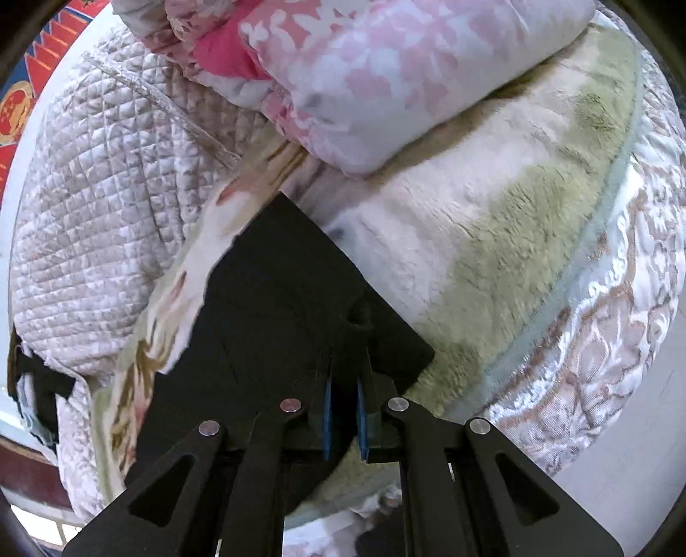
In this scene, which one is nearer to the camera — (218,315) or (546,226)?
(546,226)

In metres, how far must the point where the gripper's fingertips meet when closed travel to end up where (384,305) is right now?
0.034

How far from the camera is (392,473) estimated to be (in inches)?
4.10

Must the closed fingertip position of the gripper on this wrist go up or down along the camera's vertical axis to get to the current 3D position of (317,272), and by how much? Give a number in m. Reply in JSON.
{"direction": "up", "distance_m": 0.045}

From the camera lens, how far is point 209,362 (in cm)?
20.4

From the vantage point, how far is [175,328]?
30.1 centimetres

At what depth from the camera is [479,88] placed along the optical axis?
0.377ft

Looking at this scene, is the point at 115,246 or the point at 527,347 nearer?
the point at 527,347

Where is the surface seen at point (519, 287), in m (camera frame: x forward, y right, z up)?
(0.096, 0.077, 0.000)

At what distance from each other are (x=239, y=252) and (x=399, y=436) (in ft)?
0.558

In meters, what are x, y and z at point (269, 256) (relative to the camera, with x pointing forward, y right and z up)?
(0.173, -0.048, 0.021)

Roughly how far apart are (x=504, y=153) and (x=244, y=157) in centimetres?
39.4

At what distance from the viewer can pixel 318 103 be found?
0.349 feet

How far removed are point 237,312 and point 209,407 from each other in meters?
0.096

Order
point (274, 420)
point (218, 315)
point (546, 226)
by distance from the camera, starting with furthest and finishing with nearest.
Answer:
1. point (218, 315)
2. point (546, 226)
3. point (274, 420)

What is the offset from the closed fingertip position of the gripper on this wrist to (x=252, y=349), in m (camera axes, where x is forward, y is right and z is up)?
(0.039, -0.061, -0.006)

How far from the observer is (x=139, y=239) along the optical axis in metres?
0.391

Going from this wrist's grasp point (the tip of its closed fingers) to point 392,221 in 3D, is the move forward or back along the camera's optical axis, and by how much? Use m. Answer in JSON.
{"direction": "forward", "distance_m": 0.021}

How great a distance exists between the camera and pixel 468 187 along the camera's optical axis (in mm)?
122

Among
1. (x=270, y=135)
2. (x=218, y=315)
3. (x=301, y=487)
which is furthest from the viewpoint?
(x=270, y=135)

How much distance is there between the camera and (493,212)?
10.9cm

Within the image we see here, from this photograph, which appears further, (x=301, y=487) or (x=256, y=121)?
(x=256, y=121)

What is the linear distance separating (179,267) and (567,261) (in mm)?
488

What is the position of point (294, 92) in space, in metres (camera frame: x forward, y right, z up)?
(0.105, -0.023, 0.098)

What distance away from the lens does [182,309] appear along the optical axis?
12.23 inches

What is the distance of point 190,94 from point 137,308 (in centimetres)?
44.9

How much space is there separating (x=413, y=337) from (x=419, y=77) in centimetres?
12.9
